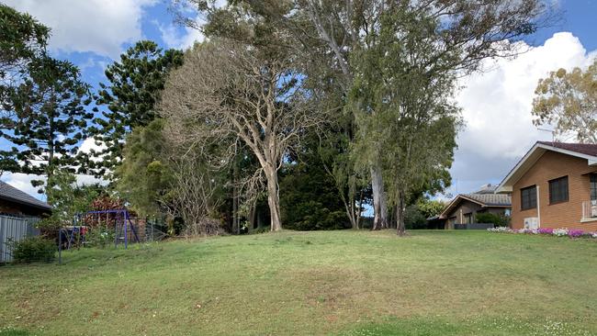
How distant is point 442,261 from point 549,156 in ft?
48.1

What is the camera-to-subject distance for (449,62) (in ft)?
69.2

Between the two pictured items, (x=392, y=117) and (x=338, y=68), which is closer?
(x=392, y=117)

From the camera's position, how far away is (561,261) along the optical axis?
13820mm

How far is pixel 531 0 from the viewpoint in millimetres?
21797

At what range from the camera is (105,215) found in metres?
25.6

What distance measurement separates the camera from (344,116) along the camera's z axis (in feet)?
89.0

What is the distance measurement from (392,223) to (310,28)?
10.8 meters

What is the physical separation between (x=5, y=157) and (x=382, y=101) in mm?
34562

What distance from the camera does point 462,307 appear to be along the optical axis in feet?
31.5

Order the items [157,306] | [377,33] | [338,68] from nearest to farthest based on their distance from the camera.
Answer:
[157,306] → [377,33] → [338,68]

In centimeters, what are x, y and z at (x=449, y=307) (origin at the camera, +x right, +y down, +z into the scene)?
(285, 262, 961)

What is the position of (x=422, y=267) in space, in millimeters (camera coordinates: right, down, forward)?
(3052, 2462, 12586)

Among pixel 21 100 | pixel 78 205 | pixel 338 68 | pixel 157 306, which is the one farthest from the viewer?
pixel 338 68

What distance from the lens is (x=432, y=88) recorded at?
758 inches

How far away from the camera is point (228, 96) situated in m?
29.7

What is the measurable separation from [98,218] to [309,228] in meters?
14.4

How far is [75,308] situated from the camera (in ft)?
31.4

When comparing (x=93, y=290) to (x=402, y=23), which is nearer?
(x=93, y=290)

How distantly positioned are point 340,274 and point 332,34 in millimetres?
15128

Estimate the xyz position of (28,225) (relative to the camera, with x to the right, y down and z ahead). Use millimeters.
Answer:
(-9398, 1995, 17703)

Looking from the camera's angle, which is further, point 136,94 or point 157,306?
point 136,94

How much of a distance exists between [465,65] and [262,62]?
1123cm
